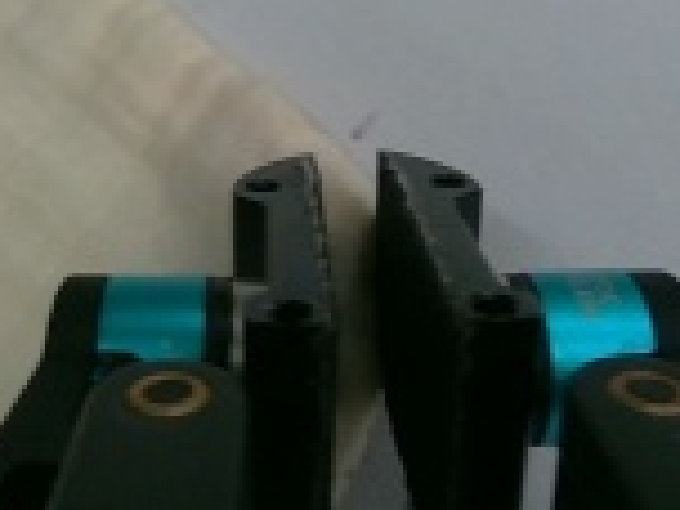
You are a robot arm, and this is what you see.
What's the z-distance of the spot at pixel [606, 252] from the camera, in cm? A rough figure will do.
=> 11 cm
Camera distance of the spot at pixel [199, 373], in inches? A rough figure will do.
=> 3 in
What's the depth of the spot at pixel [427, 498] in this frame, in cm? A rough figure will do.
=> 8 cm
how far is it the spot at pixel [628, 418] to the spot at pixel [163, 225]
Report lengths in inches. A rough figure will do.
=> 2 in
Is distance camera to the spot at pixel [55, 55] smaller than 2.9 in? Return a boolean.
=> False
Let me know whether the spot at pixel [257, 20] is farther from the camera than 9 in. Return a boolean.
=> False
